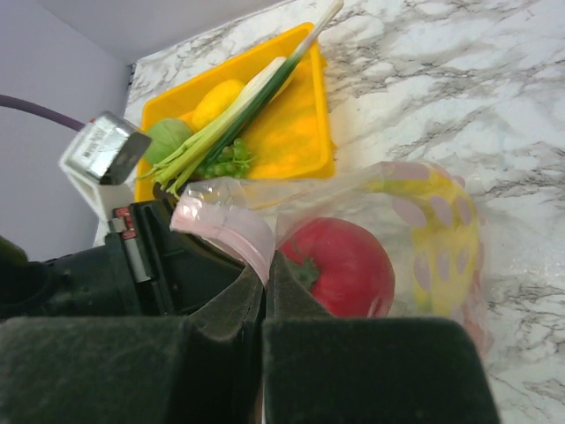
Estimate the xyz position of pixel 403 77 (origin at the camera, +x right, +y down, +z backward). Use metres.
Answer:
(0.168, -0.193, -0.487)

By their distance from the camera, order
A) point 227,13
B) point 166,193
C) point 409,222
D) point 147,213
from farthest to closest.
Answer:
point 227,13 > point 166,193 > point 409,222 > point 147,213

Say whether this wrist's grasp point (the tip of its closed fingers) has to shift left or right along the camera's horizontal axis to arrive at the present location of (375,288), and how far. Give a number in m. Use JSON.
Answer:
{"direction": "right", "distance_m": 0.052}

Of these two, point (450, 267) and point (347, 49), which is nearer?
point (450, 267)

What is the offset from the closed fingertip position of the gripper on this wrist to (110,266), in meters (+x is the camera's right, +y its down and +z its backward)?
(-0.108, 0.015, -0.076)

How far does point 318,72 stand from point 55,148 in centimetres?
60.2

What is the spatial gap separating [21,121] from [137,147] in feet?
2.102

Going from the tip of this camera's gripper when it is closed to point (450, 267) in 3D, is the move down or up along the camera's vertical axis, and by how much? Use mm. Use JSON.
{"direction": "down", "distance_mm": 28}

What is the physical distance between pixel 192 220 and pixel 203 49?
0.696m

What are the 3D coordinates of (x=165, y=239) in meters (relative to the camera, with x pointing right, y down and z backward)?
(-0.080, 0.017, -0.232)

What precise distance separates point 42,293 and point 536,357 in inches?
16.99

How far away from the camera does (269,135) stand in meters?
0.577

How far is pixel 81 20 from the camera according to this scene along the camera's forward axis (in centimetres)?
76.5

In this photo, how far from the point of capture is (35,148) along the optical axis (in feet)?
2.321

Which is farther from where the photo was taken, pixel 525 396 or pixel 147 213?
pixel 525 396

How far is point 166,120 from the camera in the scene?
597mm

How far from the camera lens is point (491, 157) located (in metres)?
0.405

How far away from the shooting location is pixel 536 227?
36.6 centimetres

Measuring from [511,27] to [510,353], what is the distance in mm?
389

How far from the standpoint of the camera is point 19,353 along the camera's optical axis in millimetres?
32

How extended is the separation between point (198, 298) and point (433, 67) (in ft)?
1.426

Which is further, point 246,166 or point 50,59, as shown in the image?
point 50,59

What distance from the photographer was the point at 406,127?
0.467 metres

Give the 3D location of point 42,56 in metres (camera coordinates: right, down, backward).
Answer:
(-0.514, -0.333, -0.728)

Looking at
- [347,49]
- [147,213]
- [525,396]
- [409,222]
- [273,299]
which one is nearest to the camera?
[273,299]

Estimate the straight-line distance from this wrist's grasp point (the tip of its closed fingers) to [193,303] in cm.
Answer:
11.2

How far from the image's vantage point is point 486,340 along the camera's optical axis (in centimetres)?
36.2
